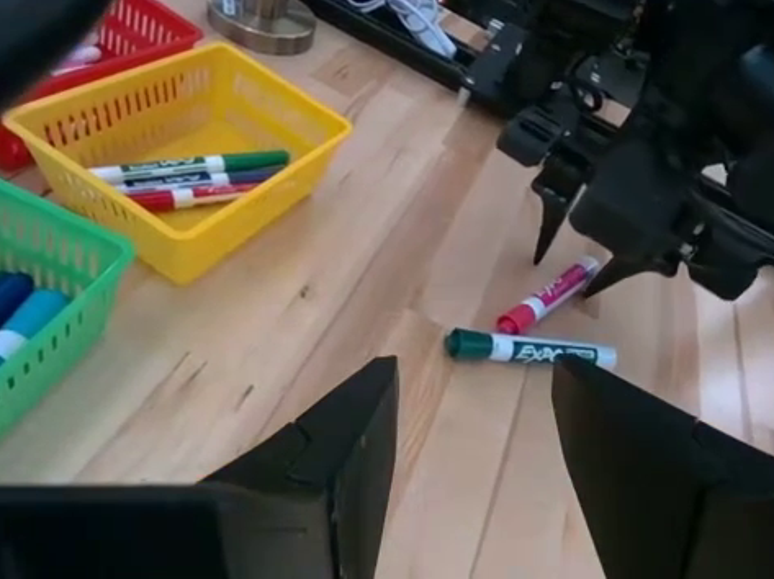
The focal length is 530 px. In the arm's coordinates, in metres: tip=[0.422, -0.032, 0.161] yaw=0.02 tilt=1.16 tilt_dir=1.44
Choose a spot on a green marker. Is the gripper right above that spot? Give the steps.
Green marker: pixel (531, 349)
Where the gripper would land: below the image
Gap right in the image: about 0.103 m
Gap up in the image: about 0.145 m
Image right, in the arm's axes = (cos(yaw), sin(yaw)) = (cos(0.02), sin(0.02)) = (1.000, 0.020)
Image up, in the arm's axes = (-sin(yaw), cos(yaw)) = (-0.020, 1.000)
Move = gap right * image right + gap up * image up = 0.103 * (1.000, 0.020) + 0.145 * (-0.020, 1.000) = (0.100, 0.147) m
Goal = tip + move = (0.422, -0.032) + (0.100, 0.147) = (0.522, 0.115) m
Distance to move = sqrt(0.100^2 + 0.147^2) = 0.178 m
Lined up (within 0.02 m)? 0.178 >= 0.02, so no
